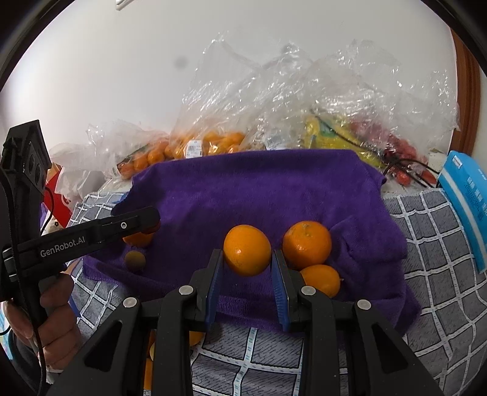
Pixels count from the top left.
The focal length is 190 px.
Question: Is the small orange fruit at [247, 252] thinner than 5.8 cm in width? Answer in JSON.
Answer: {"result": true}

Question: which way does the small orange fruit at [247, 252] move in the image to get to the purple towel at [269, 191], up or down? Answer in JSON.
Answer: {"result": "up"}

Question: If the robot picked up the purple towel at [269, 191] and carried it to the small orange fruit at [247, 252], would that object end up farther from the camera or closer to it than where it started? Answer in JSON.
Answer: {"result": "closer"}

